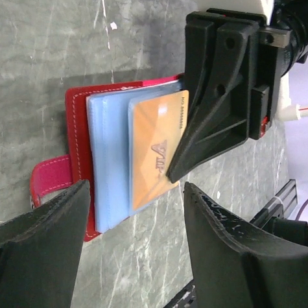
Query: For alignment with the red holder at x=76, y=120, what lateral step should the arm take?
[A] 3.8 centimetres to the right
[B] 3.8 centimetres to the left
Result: B
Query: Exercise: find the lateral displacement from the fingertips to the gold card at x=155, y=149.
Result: 1.2 centimetres to the right
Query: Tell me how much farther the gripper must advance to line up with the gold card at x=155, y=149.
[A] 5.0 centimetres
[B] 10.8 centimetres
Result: A
